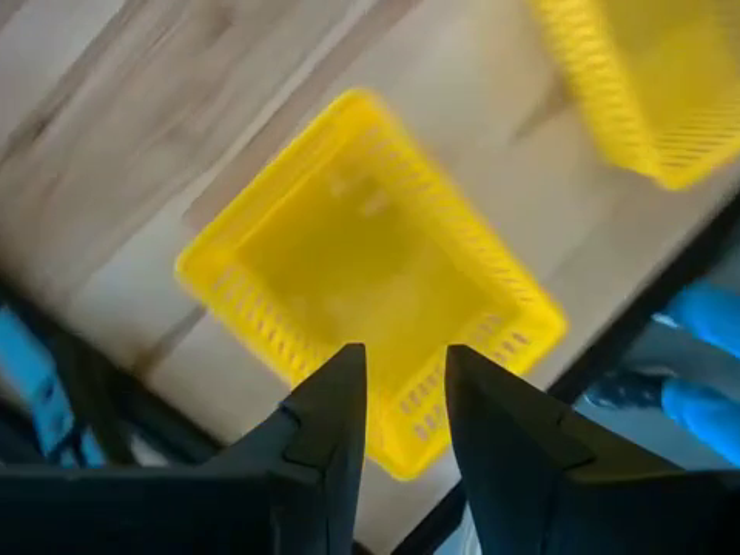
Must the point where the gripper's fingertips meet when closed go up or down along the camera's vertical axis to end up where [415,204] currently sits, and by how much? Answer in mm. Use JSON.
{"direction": "up", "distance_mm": 61}

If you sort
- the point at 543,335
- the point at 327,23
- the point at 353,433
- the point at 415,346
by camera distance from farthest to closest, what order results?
the point at 415,346
the point at 327,23
the point at 543,335
the point at 353,433

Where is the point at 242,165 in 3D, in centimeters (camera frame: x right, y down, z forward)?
(-7.0, -6.2, 27.6)

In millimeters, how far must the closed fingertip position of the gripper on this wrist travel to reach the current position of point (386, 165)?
184

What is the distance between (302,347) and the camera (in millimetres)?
269

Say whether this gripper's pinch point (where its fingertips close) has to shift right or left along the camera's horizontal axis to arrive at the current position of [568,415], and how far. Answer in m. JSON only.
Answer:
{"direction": "right", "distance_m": 0.019}

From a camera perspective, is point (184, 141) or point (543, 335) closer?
point (543, 335)

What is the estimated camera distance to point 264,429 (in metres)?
0.067

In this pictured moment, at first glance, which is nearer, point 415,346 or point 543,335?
point 543,335

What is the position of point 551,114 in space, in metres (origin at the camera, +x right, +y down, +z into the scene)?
(0.105, -0.094, 0.290)

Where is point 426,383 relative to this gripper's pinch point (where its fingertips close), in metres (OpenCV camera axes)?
(0.023, 0.042, 0.183)

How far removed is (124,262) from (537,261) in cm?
24.1

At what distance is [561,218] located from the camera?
30.3 centimetres

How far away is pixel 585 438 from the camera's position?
0.215 feet

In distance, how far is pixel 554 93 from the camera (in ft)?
0.943

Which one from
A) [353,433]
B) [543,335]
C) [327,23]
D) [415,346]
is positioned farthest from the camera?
[415,346]

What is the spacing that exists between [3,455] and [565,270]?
33.7 centimetres

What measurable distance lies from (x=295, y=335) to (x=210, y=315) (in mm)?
54

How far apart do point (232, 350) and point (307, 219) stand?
0.295ft

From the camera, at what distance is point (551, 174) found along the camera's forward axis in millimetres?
297

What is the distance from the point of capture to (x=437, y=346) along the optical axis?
299 mm

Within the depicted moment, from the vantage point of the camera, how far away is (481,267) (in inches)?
10.88

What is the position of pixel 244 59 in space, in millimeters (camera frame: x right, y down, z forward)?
(-67, -116, 266)

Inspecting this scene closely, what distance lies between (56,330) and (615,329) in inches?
13.03

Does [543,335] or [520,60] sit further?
[520,60]

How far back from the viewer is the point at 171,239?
0.278 m

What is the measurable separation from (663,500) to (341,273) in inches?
9.86
